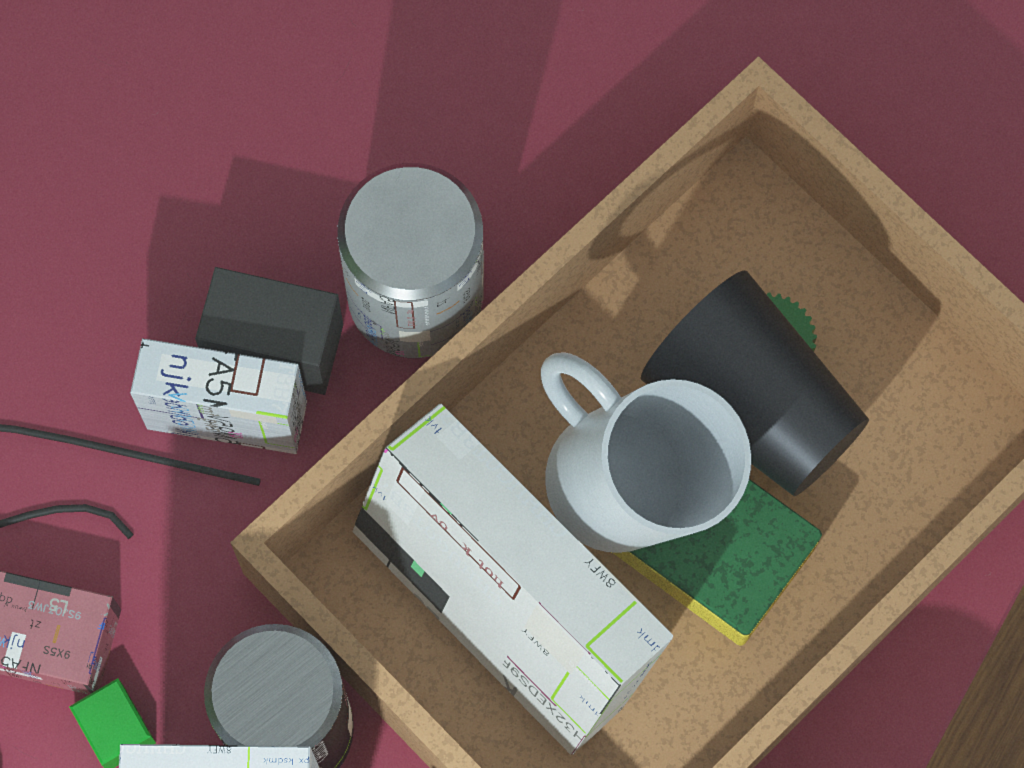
From the camera, how far is the can @ x=279, y=694? Report lengths in metres. Roughly is fine.
Answer: I'd say 1.3 m.
How far off is the block @ x=273, y=323 from whoever took this picture? Report lengths in metres. Roughly is fine.
Answer: Roughly 1.4 m.
What depth would a depth sensor at the camera report for point x=623, y=195? Report lengths in metres. Roughly is fine.
Answer: 1.4 m, roughly.
I want to know how far point x=86, y=213 is from the camera. Report lengths in metres. Roughly is fine.
Answer: It's about 1.5 m away.
